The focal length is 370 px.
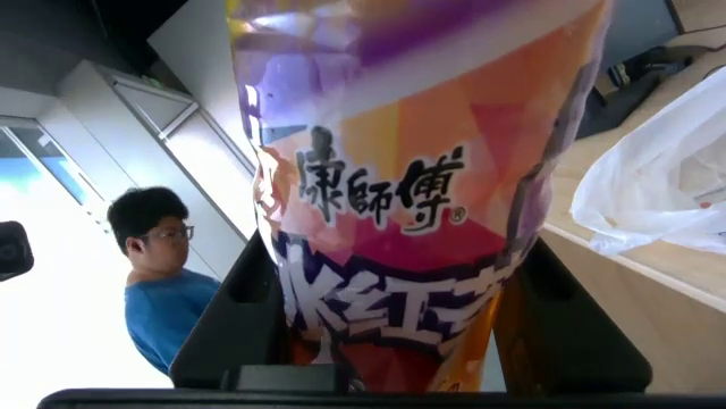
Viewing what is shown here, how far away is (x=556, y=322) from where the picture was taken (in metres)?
0.075

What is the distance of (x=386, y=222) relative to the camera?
61 millimetres

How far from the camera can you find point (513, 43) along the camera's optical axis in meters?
0.050

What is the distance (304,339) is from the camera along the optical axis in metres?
0.081

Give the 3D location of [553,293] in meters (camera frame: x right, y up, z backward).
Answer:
(0.045, -0.020, -0.086)

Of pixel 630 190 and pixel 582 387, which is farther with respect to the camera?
pixel 630 190

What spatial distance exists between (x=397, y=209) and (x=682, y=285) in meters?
0.435

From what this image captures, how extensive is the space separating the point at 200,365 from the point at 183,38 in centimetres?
359.3

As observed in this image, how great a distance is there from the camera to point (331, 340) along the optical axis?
0.255 ft

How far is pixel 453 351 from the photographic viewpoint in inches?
3.22

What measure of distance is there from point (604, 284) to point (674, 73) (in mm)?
629

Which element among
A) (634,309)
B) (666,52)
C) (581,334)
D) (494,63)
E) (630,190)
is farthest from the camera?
(634,309)

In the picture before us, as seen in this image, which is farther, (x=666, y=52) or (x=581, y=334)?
(x=666, y=52)

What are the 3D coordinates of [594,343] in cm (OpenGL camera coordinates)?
(4.5, -2.6, -7.0)

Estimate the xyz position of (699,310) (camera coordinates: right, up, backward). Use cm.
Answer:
(100.9, -30.8, -109.2)

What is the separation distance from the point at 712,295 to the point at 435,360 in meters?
0.389

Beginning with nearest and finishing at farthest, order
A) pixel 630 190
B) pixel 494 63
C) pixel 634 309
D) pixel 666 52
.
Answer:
pixel 494 63, pixel 630 190, pixel 666 52, pixel 634 309

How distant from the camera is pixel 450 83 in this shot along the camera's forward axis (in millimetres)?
51

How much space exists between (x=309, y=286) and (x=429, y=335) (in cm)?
2.7

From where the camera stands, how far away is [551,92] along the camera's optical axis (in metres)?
0.055

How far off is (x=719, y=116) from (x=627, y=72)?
1.661 feet

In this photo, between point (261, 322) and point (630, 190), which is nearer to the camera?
point (261, 322)

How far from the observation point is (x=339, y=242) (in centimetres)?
6.4
